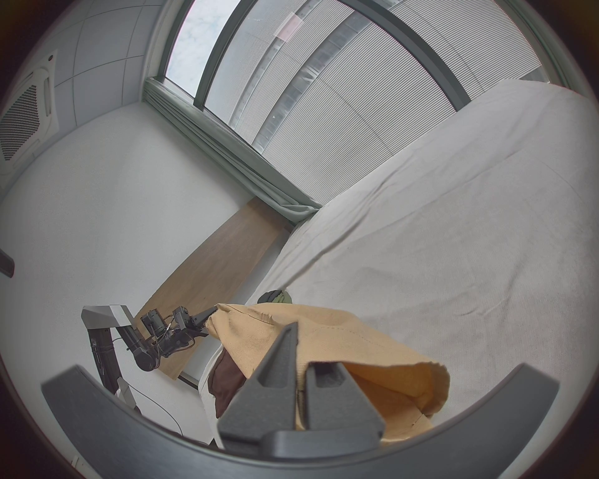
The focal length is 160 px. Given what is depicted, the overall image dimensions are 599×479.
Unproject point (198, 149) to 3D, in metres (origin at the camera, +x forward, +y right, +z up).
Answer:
(1.337, -1.013, 0.911)

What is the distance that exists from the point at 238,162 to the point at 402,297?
142.5cm

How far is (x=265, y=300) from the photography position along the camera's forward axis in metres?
0.634

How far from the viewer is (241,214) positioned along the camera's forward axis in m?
1.292

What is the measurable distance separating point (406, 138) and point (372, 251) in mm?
949

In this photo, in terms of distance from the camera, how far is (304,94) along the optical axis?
887mm

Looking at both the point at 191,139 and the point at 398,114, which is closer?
the point at 398,114

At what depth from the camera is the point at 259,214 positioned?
1388 mm

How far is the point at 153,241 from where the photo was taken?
85.1 cm

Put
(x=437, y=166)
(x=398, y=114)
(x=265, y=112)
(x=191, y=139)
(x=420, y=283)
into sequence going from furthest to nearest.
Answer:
(x=191, y=139)
(x=265, y=112)
(x=398, y=114)
(x=437, y=166)
(x=420, y=283)

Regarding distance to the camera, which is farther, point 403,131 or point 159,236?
point 159,236

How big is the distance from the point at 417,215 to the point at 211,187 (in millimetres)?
1459

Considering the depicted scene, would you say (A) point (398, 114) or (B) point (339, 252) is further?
(A) point (398, 114)

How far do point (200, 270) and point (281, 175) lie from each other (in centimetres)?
91.9

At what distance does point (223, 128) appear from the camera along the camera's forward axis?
1.138 metres

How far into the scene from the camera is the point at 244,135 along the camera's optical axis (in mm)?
1233

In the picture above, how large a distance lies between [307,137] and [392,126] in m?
0.595

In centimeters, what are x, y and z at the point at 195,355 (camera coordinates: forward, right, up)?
(71.0, -59.7, -66.8)

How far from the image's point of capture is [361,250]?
46.4 cm

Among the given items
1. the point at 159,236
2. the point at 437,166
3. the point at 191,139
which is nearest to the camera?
the point at 437,166

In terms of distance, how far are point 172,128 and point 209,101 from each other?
1.741 feet

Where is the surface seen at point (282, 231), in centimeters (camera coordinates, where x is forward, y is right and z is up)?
(152.8, -15.5, 8.0)

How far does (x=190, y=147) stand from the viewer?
1.292 m
